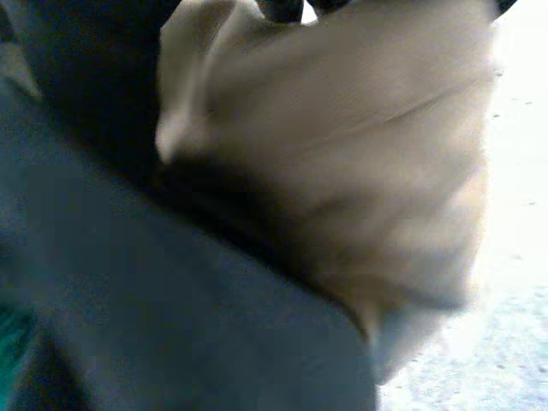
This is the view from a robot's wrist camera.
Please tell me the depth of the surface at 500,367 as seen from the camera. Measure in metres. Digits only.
0.454

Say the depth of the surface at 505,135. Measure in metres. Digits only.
0.524

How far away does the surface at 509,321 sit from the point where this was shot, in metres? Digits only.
0.464

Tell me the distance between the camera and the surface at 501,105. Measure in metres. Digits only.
0.536

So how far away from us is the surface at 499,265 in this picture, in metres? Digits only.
0.483

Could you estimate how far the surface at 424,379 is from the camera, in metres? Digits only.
0.466

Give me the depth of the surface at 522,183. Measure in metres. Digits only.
0.503

